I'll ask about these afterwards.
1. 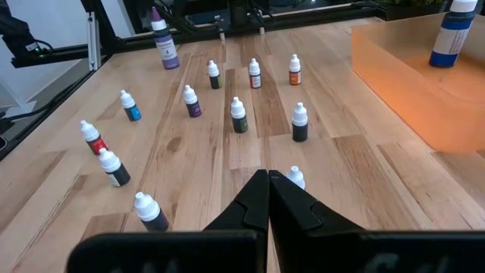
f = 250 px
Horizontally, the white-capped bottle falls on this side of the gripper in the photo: left
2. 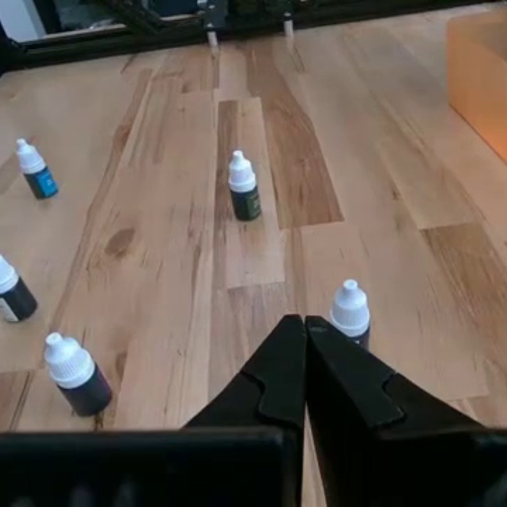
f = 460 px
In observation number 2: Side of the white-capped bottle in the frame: right.
